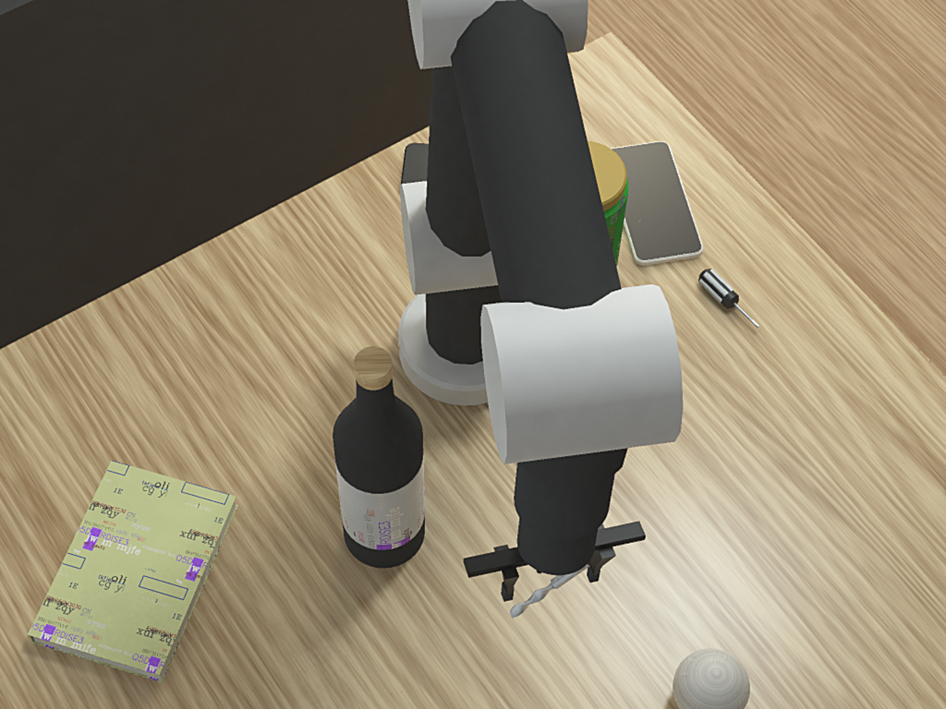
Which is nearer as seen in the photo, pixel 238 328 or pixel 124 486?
pixel 124 486

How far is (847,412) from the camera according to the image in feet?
5.45

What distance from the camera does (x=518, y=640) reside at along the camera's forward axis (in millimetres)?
1531

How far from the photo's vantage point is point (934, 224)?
2.61 metres

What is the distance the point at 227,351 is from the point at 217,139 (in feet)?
1.42

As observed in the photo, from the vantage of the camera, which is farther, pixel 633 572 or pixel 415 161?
pixel 415 161

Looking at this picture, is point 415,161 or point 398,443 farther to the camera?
point 415,161

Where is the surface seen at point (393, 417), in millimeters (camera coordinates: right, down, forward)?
(-65, 52, 1383)

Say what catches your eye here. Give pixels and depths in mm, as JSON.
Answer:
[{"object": "phone", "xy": [657, 207], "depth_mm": 1779}]

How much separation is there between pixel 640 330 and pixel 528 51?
0.661ft

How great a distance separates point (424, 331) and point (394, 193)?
0.662ft

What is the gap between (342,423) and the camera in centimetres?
140.9

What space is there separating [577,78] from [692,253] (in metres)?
0.27

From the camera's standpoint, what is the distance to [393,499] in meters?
1.45

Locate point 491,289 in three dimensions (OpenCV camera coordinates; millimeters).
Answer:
(16, -59, 1543)

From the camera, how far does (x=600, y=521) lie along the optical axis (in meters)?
1.15

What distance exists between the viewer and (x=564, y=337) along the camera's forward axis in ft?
3.37

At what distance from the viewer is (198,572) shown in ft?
5.05
